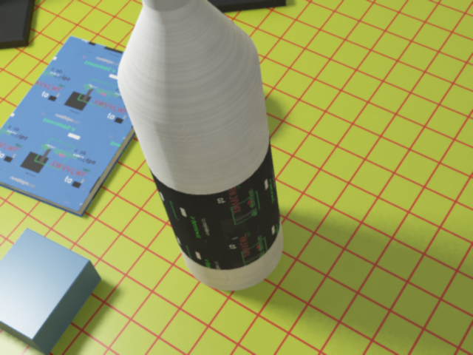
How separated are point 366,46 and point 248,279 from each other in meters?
0.284

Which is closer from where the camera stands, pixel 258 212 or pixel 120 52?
pixel 258 212

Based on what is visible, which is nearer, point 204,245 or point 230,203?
point 230,203

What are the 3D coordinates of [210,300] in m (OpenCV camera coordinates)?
(-0.022, 0.103, 0.632)

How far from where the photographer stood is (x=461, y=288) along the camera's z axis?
2.011 feet

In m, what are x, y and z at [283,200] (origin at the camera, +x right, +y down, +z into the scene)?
(0.042, 0.020, 0.677)

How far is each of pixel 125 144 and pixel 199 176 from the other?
10.09 inches

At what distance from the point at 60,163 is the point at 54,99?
0.080 m

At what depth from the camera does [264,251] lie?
60.3cm

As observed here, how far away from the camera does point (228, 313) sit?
0.624m

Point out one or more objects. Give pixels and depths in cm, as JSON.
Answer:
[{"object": "book", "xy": [67, 129], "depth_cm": 73.4}]

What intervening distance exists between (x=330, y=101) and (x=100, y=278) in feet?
0.899

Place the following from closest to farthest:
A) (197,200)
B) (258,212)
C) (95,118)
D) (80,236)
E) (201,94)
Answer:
(201,94) → (197,200) → (258,212) → (80,236) → (95,118)

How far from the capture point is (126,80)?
0.450m

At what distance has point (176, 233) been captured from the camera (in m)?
0.588

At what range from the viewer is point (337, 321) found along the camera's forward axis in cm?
61.0

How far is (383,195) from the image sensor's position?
26.28 inches

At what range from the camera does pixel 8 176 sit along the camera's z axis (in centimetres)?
71.1
